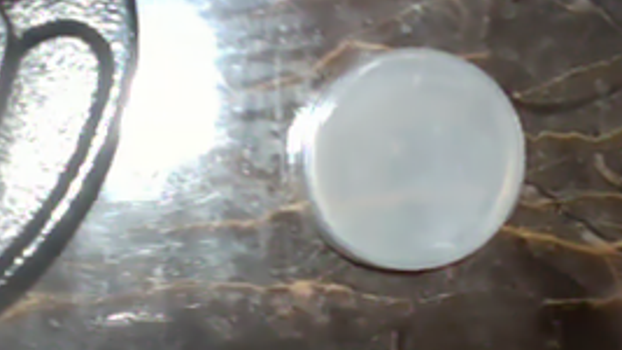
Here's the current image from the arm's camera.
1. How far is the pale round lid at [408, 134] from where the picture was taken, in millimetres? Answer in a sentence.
From the lens, the pale round lid at [408, 134] is about 305 millimetres away.
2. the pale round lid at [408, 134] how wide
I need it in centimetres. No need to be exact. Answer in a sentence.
The physical width of the pale round lid at [408, 134] comes out to 6 centimetres.
